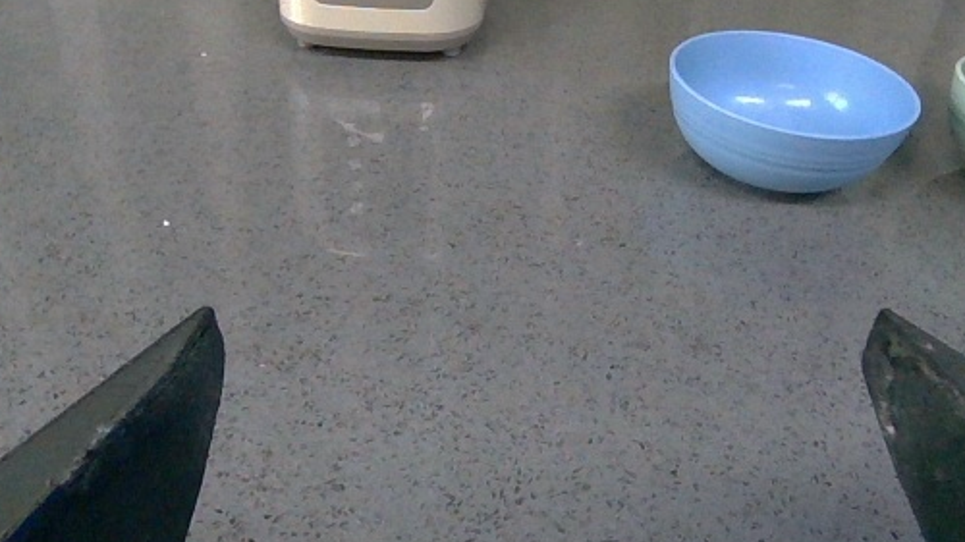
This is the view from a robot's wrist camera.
remaining TCP advance to the blue bowl at column 794, row 114:
351 millimeters
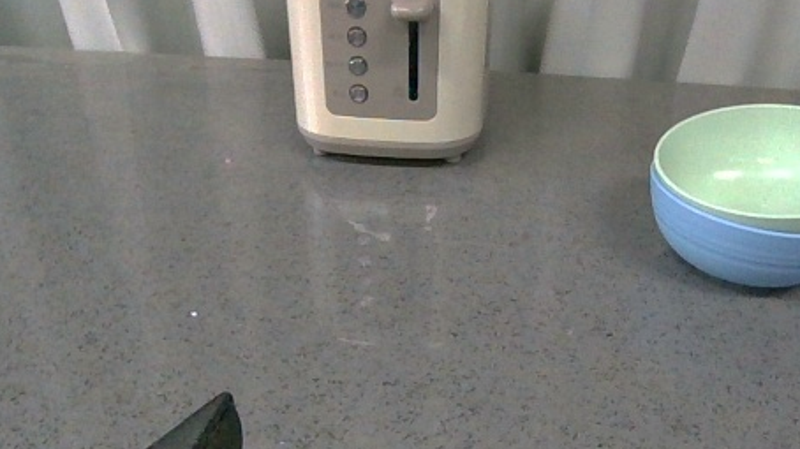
remaining TCP advance to the green bowl at column 776, row 166:
368 millimeters
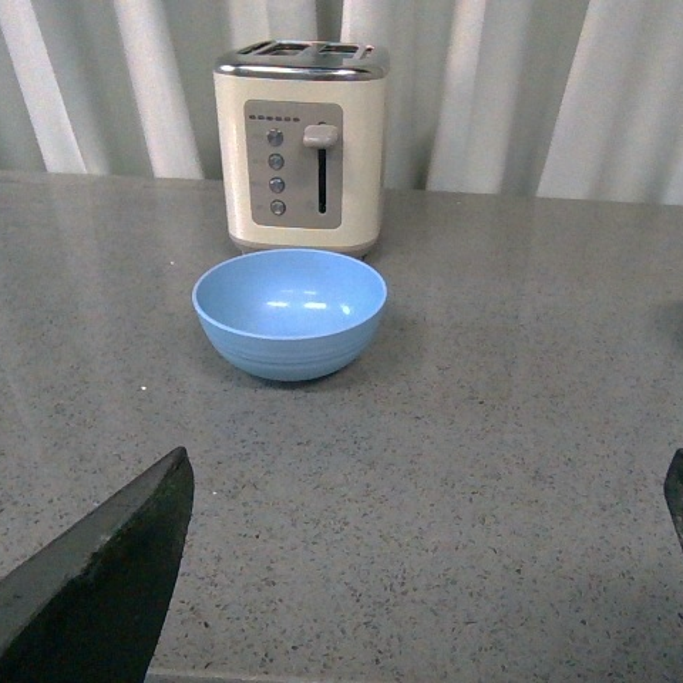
remaining TCP advance to the blue bowl at column 288, row 313:
328 millimeters
